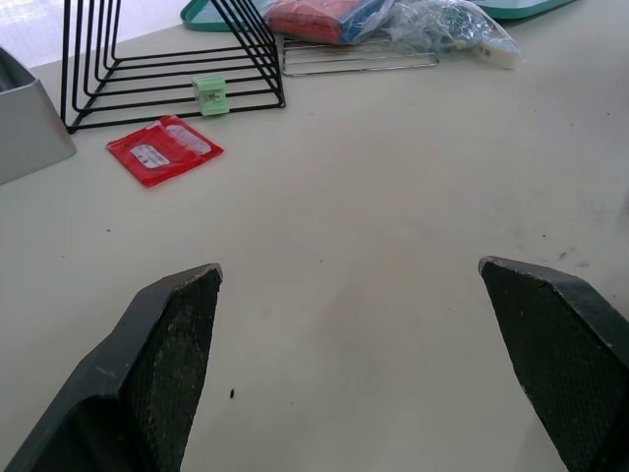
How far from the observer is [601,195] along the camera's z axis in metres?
0.218

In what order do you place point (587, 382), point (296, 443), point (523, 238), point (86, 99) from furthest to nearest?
point (86, 99)
point (523, 238)
point (296, 443)
point (587, 382)

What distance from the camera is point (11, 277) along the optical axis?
0.199 metres

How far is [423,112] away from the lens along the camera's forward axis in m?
0.305

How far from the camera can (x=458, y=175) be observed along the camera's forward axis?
0.239 metres

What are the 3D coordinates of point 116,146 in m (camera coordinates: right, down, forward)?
(-0.156, -0.070, 0.294)

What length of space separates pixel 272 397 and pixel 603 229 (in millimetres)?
188

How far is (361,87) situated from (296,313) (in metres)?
0.254

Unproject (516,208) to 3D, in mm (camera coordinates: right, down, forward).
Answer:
(112, -16, 214)

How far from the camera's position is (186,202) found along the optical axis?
9.40 inches

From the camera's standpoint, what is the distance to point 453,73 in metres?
0.359

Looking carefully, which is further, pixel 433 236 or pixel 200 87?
pixel 200 87

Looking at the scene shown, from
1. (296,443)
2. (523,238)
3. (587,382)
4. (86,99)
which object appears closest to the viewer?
(587,382)

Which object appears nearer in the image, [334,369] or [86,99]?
[334,369]

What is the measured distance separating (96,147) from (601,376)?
0.337 meters

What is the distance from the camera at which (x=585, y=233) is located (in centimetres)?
19.7

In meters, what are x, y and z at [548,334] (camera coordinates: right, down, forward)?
(0.045, 0.019, 0.074)

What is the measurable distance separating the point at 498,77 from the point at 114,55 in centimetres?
42.5

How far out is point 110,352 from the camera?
0.060 m

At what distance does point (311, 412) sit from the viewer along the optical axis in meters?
0.136

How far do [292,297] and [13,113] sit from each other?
0.245 metres

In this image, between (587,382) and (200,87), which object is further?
(200,87)
